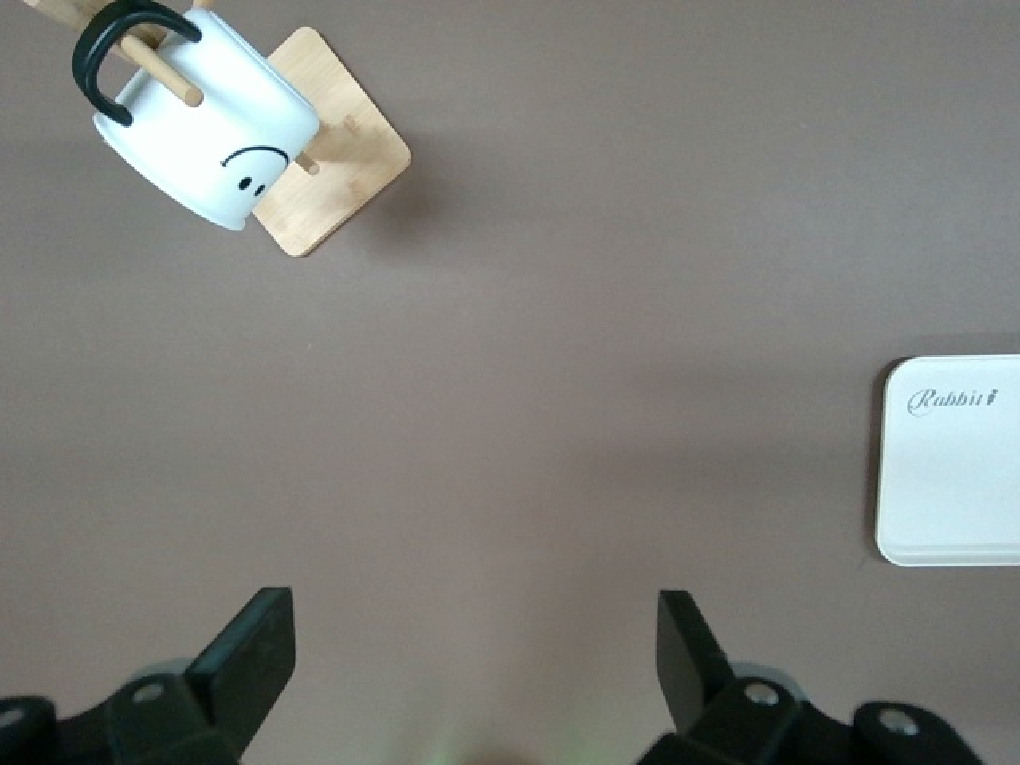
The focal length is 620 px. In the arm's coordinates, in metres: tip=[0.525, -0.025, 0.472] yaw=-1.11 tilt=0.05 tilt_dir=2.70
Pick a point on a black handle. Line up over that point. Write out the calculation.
Black handle: at (104, 32)
Going straight down, the gripper lands at: (523, 394)
Error right in the image ≈ -0.185 m
Error up in the image ≈ 0.217 m
Image right, in the arm's axes = (cos(yaw), sin(yaw)) = (cos(-1.11), sin(-1.11)) = (0.445, -0.896)
Image up, in the arm's axes = (-sin(yaw), cos(yaw)) = (0.896, 0.445)
Move = error right * image right + error up * image up = -0.185 * (0.445, -0.896) + 0.217 * (0.896, 0.445) = (0.112, 0.262) m
Target = tip + move = (0.525, -0.025) + (0.112, 0.262) = (0.637, 0.237) m
Distance to move = sqrt(0.112^2 + 0.262^2) = 0.285 m
Already lined up (within 0.02 m)? 0.285 >= 0.02, so no
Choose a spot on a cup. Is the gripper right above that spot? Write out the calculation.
Cup: at (214, 152)
Going straight down, the gripper lands at: (523, 394)
Error right in the image ≈ -0.153 m
Error up in the image ≈ 0.170 m
Image right, in the arm's axes = (cos(yaw), sin(yaw)) = (cos(-1.11), sin(-1.11)) = (0.445, -0.896)
Image up, in the arm's axes = (-sin(yaw), cos(yaw)) = (0.896, 0.445)
Move = error right * image right + error up * image up = -0.153 * (0.445, -0.896) + 0.170 * (0.896, 0.445) = (0.084, 0.213) m
Target = tip + move = (0.525, -0.025) + (0.084, 0.213) = (0.609, 0.188) m
Distance to move = sqrt(0.084^2 + 0.213^2) = 0.229 m
Lined up (within 0.02 m)? 0.229 >= 0.02, so no
